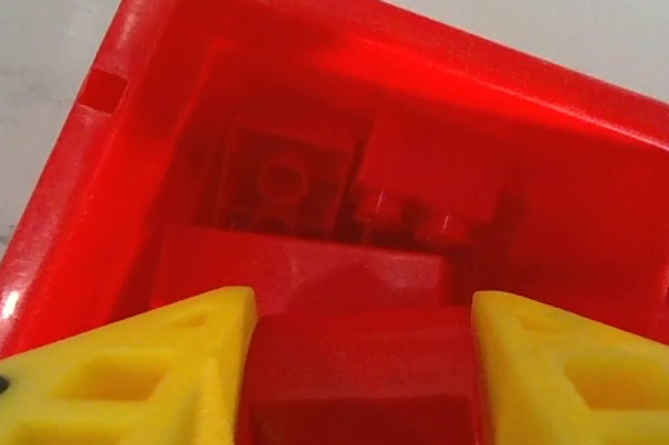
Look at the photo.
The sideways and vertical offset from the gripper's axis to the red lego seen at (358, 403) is 0.001 m to the left and 0.006 m down.
